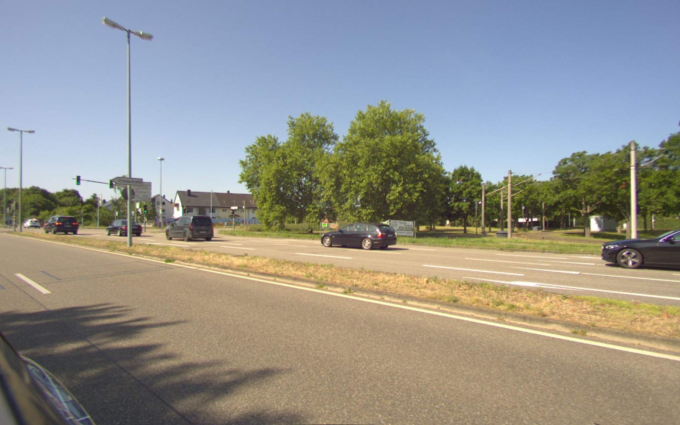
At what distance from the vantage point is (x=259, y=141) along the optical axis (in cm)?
4733

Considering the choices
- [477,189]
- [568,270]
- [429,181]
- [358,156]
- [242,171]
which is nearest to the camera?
[568,270]

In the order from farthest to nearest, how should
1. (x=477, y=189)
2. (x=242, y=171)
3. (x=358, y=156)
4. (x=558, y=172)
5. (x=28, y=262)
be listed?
(x=477, y=189), (x=242, y=171), (x=558, y=172), (x=358, y=156), (x=28, y=262)

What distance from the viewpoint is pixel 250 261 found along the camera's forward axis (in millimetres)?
10649

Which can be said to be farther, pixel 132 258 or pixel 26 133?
pixel 26 133

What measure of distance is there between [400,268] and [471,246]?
12.2 metres

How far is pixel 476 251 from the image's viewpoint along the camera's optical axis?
18.3 meters

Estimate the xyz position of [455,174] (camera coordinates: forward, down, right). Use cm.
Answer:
(5512, -553, 1885)

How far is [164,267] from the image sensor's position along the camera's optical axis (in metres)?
10.7

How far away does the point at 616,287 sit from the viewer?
747 centimetres

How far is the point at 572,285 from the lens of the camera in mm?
7603

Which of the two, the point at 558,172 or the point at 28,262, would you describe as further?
the point at 558,172

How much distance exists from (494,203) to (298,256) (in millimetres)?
54682

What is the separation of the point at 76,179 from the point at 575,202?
62.9 metres

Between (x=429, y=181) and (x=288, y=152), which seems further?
(x=288, y=152)

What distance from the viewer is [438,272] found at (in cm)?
944

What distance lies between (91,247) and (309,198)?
2974 cm

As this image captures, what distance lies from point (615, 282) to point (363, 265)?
20.9 feet

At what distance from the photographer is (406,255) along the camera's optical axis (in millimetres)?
15399

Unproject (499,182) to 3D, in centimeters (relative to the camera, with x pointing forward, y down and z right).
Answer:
(6900, -537, 3208)

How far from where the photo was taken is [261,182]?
45.1 meters

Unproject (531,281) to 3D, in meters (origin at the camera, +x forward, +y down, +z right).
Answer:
(8.26, 1.58, 4.61)

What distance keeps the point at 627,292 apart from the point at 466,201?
54.5m
